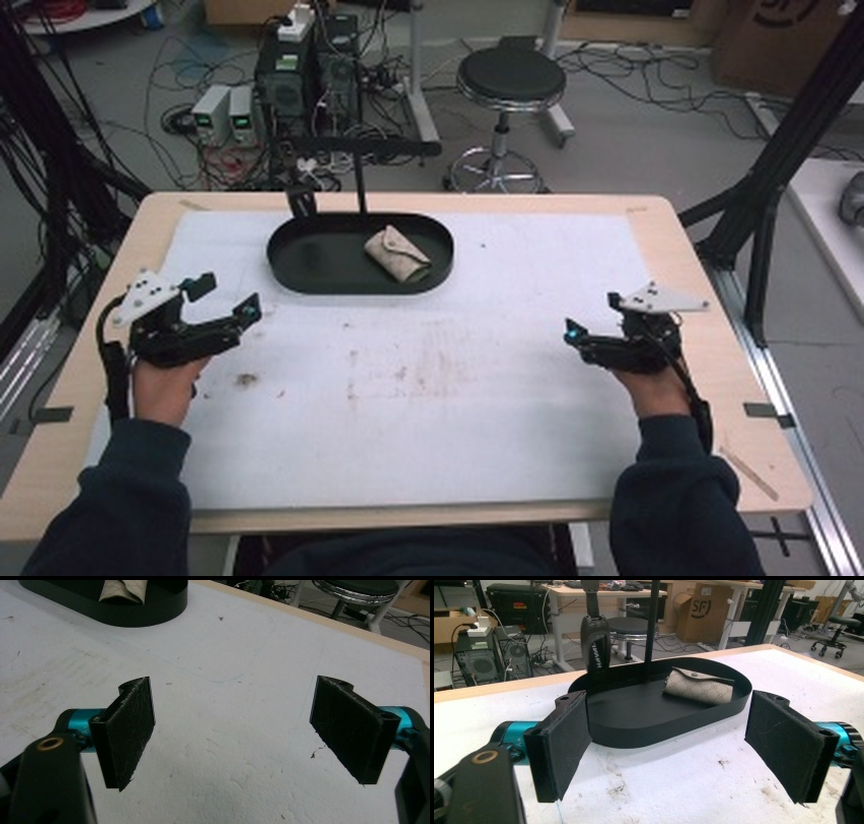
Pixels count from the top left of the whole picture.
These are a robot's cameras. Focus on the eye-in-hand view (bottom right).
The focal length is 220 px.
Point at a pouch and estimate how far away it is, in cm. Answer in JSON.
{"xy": [698, 684], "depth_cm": 34.4}
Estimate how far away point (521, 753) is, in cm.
7.5
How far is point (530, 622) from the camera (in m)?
2.377
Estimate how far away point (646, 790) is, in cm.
21.0
